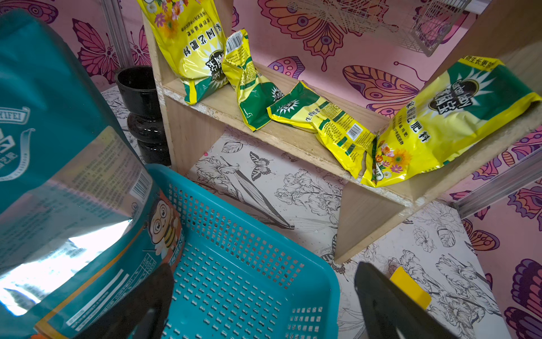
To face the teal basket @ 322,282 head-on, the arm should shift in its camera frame down.
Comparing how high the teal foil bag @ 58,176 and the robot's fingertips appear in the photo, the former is higher.
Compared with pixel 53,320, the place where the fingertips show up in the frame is higher.
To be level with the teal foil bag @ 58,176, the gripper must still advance 7.5 cm.
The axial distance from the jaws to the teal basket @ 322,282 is 11.3 cm.
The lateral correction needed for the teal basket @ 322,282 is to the right.
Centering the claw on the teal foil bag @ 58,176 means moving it 17.5 cm to the left and 1.0 cm up.
